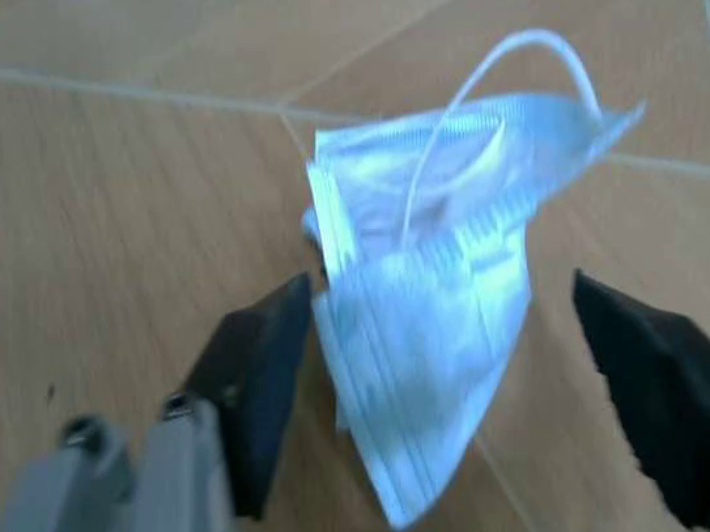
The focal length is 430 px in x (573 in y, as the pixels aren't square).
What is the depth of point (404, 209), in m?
0.157
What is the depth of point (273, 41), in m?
0.215
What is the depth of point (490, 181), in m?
0.154
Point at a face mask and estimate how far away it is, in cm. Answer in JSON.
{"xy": [421, 357], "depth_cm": 12.2}
